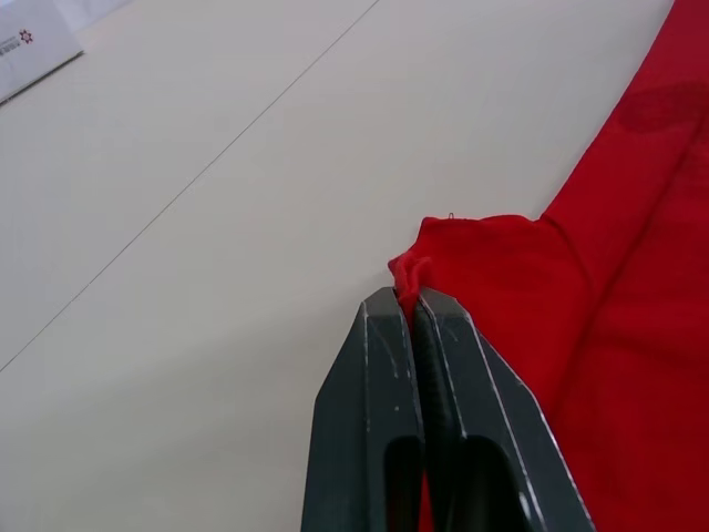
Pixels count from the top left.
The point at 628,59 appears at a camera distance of 21 cm.
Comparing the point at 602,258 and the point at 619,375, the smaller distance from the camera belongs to the point at 619,375.
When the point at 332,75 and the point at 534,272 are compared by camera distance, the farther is the point at 332,75.
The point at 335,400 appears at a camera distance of 6 cm.
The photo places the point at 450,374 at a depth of 6 cm.
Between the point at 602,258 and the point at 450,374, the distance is 9 cm.
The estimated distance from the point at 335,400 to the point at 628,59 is 23 cm.
